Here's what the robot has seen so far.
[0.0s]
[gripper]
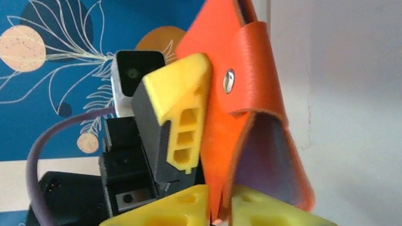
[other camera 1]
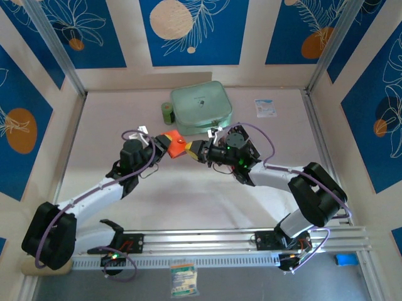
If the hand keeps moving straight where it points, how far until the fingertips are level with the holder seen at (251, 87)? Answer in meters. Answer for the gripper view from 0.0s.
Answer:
~0.015 m.
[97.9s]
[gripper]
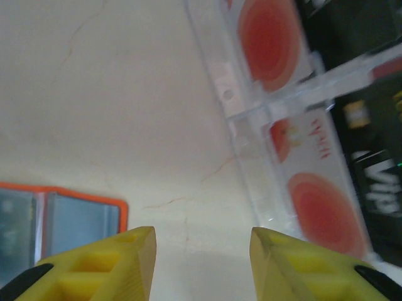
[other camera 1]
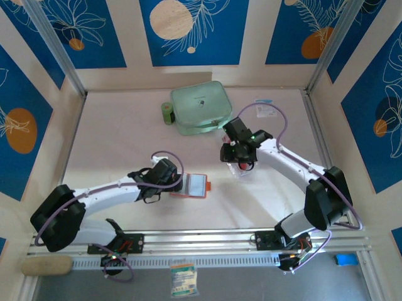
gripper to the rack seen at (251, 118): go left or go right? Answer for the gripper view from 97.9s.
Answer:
Right.
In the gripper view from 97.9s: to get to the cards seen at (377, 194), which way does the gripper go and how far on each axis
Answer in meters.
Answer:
Right: 0.076 m, then up: 0.007 m, then forward: 0.019 m.
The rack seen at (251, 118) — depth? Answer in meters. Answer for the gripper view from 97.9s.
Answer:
~0.185 m.
